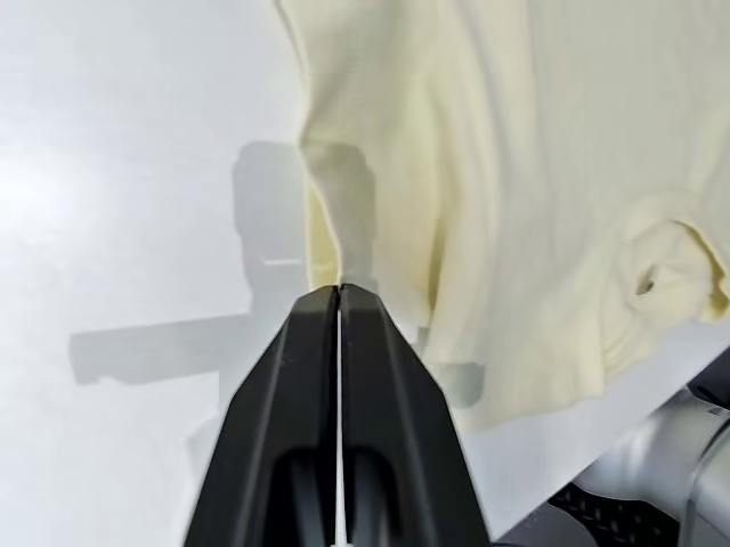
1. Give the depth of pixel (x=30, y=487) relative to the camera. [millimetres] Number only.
106
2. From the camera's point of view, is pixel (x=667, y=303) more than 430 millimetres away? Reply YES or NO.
NO
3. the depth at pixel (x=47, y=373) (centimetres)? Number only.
10.3
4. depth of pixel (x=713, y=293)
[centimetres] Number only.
23.8
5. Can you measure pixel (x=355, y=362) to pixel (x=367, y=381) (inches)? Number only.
0.2
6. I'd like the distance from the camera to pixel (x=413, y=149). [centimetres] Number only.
12.6
